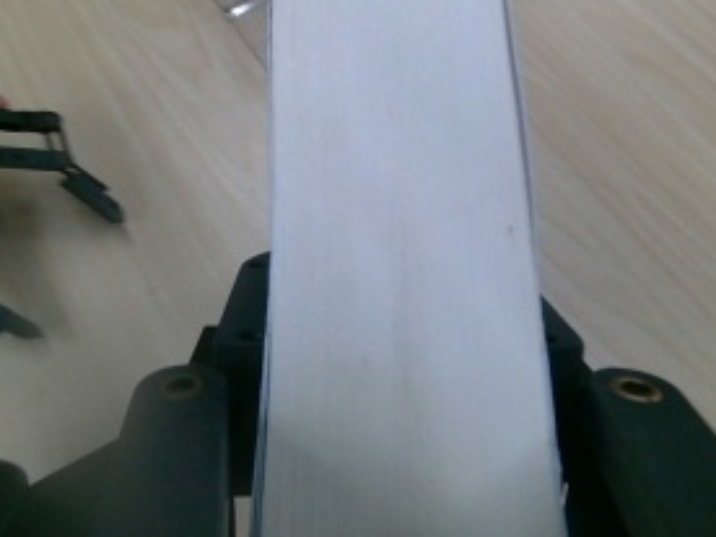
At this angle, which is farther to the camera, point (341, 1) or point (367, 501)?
point (341, 1)

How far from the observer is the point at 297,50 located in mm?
90

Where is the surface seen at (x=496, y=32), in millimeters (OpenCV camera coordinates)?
(23, -39, 94)

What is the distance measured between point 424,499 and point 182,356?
0.872ft

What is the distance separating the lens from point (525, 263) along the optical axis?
8.3 cm

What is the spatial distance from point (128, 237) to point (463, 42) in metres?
0.29

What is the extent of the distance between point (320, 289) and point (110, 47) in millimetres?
382

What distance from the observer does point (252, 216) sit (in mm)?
340

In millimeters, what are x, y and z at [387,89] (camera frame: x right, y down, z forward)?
(5, -28, 89)

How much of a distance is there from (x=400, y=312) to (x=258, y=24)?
36.2 cm

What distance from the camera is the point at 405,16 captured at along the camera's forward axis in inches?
3.66

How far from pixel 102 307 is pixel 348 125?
28.3 centimetres

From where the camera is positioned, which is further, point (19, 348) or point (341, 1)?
point (19, 348)

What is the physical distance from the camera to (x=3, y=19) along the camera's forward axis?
0.39m

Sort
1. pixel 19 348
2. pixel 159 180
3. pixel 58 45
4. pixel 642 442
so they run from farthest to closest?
pixel 58 45 > pixel 159 180 > pixel 19 348 > pixel 642 442

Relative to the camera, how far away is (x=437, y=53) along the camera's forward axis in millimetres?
91

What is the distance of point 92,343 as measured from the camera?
12.45 inches

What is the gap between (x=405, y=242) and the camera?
0.08 meters

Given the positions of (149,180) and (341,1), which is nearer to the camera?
(341,1)

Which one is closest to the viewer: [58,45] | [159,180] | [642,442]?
[642,442]

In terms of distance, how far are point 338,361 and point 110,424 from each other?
0.27m

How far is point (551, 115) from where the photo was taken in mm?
361

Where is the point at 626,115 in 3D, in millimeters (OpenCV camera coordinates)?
(167, -96, 361)
